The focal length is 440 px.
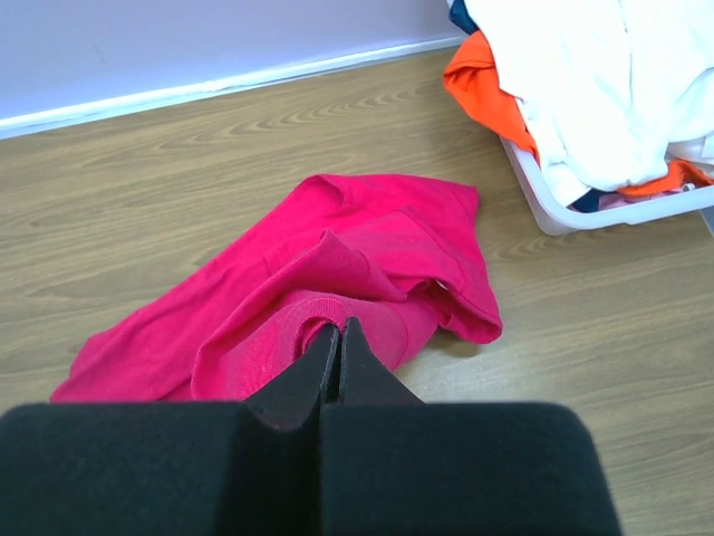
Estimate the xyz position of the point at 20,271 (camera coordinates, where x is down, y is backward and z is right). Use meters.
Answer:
(0.002, -0.495, -0.389)

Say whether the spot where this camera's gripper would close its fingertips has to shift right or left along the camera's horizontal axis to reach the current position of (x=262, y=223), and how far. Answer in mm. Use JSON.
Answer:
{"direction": "left", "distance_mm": 102}

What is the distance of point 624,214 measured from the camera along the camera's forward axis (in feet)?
1.184

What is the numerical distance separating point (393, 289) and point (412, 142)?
0.774 ft

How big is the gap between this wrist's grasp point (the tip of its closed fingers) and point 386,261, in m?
0.225

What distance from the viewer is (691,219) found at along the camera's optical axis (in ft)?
1.531

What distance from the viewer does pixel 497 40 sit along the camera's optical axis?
41.1cm

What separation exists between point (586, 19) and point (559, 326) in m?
0.298

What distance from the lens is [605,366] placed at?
41.7 cm

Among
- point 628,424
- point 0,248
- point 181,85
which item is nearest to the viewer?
point 628,424

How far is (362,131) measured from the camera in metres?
0.536

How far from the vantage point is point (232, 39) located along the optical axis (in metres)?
0.536

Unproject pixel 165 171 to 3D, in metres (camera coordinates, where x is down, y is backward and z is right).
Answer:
(-0.121, -0.533, -0.238)

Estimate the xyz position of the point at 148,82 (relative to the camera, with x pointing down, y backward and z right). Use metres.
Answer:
(-0.246, -0.567, -0.276)

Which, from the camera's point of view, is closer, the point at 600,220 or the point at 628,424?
the point at 600,220

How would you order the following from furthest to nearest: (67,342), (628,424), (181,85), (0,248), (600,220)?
(181,85), (0,248), (67,342), (628,424), (600,220)

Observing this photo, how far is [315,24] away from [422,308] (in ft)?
1.263

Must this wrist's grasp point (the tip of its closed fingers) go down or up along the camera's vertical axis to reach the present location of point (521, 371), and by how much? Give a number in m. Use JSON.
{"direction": "down", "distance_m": 0.078}

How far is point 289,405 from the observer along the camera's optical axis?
0.078 meters

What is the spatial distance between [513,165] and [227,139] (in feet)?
1.132

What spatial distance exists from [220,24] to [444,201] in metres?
0.340

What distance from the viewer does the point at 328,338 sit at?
4.85 inches

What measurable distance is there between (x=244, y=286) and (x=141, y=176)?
0.214 metres

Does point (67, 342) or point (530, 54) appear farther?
point (67, 342)

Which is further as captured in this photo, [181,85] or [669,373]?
[181,85]

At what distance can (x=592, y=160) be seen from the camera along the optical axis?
41.1cm

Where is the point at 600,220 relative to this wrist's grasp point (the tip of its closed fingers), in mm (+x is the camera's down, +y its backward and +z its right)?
(-61, -212, 206)
